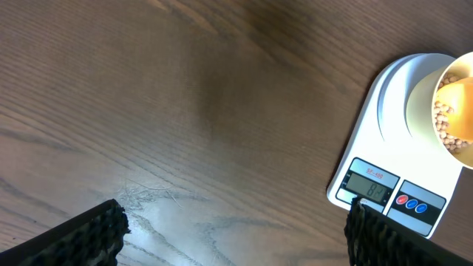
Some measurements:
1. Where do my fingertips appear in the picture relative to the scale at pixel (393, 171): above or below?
The fingertips appear below the scale at pixel (393, 171) in the picture.
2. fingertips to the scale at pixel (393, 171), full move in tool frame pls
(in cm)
Move 18.7 cm to the right, 9.4 cm down and 16.6 cm forward.
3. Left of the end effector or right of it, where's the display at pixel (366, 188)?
Right, as far as I can tell.
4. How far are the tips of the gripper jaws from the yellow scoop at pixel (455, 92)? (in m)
That's about 0.301 m.
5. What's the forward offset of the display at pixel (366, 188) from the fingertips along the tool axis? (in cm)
About 15.6 cm, forward only.
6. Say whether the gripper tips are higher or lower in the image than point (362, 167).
The gripper tips are lower in the image.
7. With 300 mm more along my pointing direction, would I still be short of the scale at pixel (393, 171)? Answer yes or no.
No.
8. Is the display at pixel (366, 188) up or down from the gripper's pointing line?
It's down in the gripper's frame.
